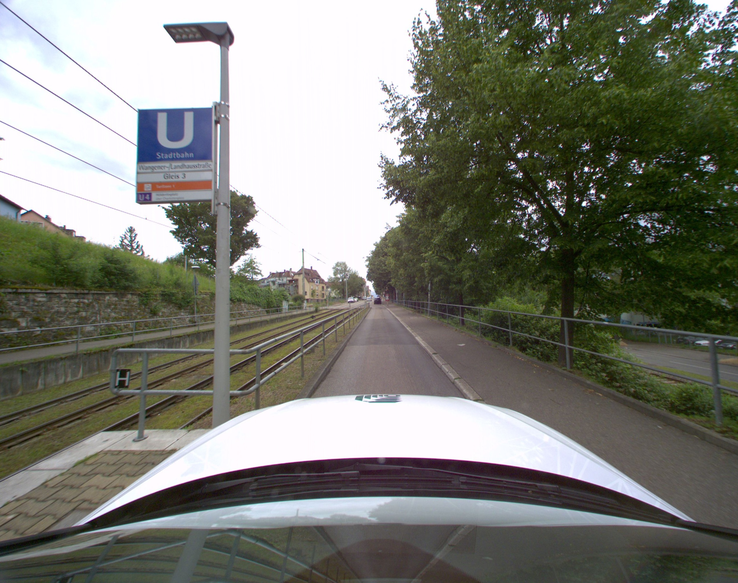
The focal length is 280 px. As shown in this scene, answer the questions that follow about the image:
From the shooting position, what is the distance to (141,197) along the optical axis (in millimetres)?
2593

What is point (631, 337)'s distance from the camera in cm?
4385

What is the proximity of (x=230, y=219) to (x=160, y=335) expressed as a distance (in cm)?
1534

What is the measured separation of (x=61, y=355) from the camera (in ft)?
28.4

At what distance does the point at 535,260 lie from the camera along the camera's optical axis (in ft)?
23.7

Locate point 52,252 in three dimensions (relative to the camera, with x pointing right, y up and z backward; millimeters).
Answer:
(-12794, 1472, -10970)

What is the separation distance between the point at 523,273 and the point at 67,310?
56.0ft

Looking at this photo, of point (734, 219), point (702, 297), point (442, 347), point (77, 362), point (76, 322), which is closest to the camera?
point (734, 219)

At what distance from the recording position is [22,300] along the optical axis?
9988 mm

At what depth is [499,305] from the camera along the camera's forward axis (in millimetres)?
15034

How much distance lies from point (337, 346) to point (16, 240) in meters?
15.9

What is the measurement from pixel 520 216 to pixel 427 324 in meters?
7.33

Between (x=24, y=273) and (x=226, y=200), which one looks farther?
(x=24, y=273)

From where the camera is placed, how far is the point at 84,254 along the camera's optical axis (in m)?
11.8

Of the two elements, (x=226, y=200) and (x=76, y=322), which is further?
(x=76, y=322)

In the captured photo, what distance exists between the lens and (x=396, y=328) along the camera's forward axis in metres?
13.1

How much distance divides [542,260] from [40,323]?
17.0m

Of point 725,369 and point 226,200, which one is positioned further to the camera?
point 725,369

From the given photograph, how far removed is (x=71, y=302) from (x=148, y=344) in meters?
3.60

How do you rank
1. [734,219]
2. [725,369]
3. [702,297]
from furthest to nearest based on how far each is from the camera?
1. [725,369]
2. [702,297]
3. [734,219]

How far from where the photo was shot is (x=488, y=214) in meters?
5.96

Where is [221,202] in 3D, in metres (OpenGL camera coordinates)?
(-1.43, 0.81, -2.59)

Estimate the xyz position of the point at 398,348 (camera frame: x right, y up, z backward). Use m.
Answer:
(0.72, -1.70, -8.12)
